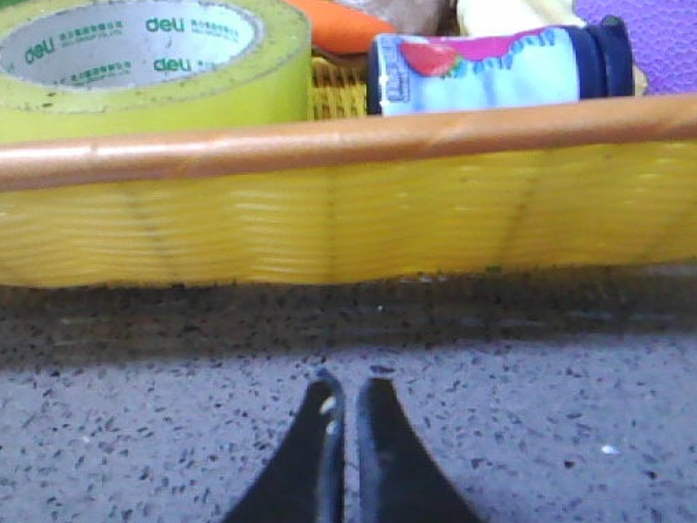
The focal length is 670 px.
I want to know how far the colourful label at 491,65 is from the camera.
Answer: 20.6 centimeters
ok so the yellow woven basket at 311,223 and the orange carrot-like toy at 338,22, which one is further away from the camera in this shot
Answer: the orange carrot-like toy
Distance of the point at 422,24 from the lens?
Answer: 30.2 centimeters
